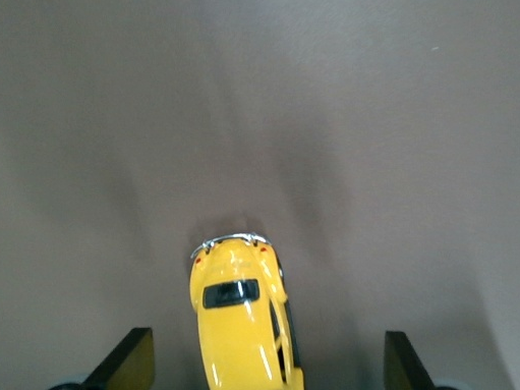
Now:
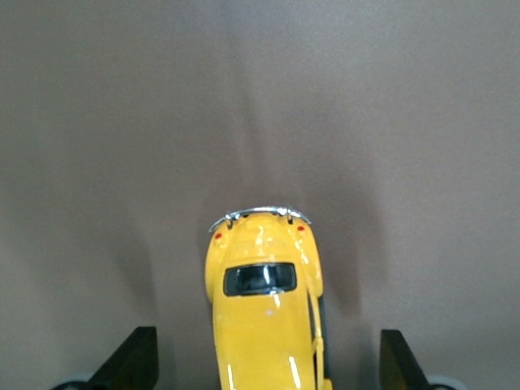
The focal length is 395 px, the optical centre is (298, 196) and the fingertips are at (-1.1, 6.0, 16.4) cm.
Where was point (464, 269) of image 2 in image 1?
[405, 268]
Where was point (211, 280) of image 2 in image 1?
[194, 296]
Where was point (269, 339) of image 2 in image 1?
[243, 340]
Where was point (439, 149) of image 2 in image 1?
[377, 169]
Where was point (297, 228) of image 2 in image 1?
[260, 250]
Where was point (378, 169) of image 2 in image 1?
[329, 190]
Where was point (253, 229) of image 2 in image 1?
[226, 253]
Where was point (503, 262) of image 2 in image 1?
[437, 260]
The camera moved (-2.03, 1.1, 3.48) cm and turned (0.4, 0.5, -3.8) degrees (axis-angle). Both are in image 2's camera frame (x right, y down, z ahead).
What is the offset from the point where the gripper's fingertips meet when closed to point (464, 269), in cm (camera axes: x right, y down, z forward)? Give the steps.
In image 1: (405, 268)
Lens distortion: small
Corrected for the turn = (405, 268) rotated by (-0.4, -0.5, 3.8) degrees = (396, 278)
Shift in x = 396 − 464 = -68 px
Pixels from centre = 396 − 298 = 98 px
Depth = (focal length × move right − pixels from centre × move ahead) ÷ shift = (395 × (-2.03) − 98 × 3.48) ÷ (-68) = (-801.85 − 341.04) ÷ (-68) = -1142.89 ÷ (-68) = 16.8 cm
Right of the camera = (x − centre x) × depth ÷ focal length = (464 − 298) × 16.8 ÷ 395 = 7.1 cm
Down from the camera = (y − centre y) × depth ÷ focal length = (269 − 196) × 16.8 ÷ 395 = 3.1 cm
Offset = (right, down, depth) − fingertips = (7.1, 3.1, 16.8) − (-1.1, 6.0, 16.4) = (8.2, -2.9, 0.4) cm
Between the fingers? no
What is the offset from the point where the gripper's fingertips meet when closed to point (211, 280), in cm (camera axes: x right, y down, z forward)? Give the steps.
In image 1: (194, 296)
Lens distortion: small
Corrected for the turn = (194, 296) rotated by (-0.4, -0.5, 3.8) degrees = (184, 292)
Shift in x = 184 − 211 = -27 px
Pixels from centre = 184 − 298 = -114 px
Depth = (focal length × move right − pixels from centre × move ahead) ÷ shift = (395 × (-2.03) − (-114) × 3.48) ÷ (-27) = (-801.85 − (-396.72)) ÷ (-27) = -405.13 ÷ (-27) = 15.0 cm
Right of the camera = (x − centre x) × depth ÷ focal length = (211 − 298) × 15.0 ÷ 395 = -3.3 cm
Down from the camera = (y − centre y) × depth ÷ focal length = (280 − 196) × 15.0 ÷ 395 = 3.2 cm
Offset = (right, down, depth) − fingertips = (-3.3, 3.2, 15.0) − (-1.1, 6.0, 16.4) = (-2.2, -2.8, -1.4) cm
Between the fingers? no
